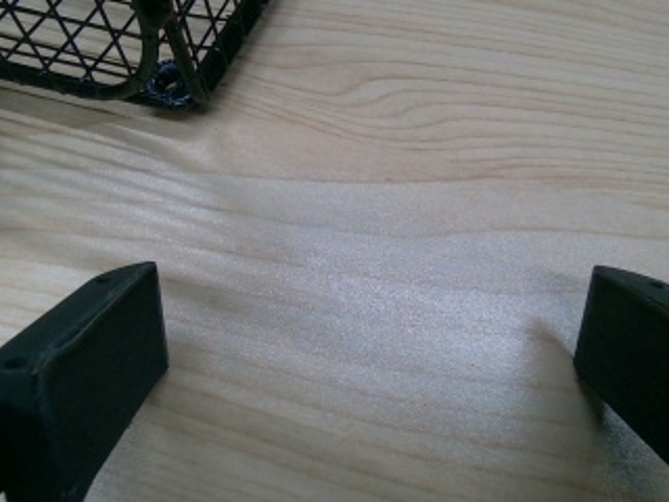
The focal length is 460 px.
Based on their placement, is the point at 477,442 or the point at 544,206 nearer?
the point at 477,442

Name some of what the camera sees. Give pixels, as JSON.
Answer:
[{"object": "basket", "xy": [170, 80]}]

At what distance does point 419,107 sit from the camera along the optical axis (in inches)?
5.21

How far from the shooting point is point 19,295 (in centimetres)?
10.4

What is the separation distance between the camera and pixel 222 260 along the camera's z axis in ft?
0.357

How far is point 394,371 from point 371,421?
0.038ft

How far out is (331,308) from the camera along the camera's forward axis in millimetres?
104

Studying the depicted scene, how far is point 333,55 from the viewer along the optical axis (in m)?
0.142

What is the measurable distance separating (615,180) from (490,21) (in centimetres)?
6.8

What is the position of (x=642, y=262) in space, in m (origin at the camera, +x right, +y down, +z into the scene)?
(0.074, 0.003, 0.110)

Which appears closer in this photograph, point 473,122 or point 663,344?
point 663,344

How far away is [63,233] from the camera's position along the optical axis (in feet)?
0.367

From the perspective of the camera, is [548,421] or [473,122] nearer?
[548,421]

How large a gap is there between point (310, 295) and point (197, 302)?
1.02 inches

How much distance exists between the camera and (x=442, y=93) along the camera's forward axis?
0.444 feet

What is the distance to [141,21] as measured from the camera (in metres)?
0.095

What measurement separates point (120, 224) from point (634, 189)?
133 millimetres

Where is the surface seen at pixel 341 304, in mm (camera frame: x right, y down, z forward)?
(2, 12, 104)
